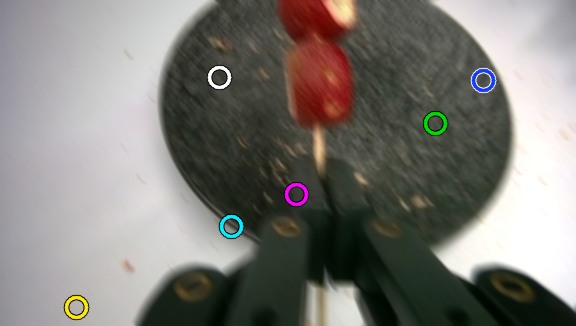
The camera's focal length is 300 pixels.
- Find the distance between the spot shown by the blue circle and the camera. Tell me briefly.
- Looks like 0.189 metres.
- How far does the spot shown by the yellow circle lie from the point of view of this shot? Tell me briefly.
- Approximately 0.141 metres.
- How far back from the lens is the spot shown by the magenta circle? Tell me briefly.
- The depth is 0.083 metres.
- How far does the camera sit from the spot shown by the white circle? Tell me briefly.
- I'd estimate 0.184 metres.
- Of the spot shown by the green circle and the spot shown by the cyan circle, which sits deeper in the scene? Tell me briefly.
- That would be the spot shown by the green circle.
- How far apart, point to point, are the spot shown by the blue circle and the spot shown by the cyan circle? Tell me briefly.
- Somewhere around 0.181 metres.
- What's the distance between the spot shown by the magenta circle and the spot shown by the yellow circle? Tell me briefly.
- About 0.134 metres apart.
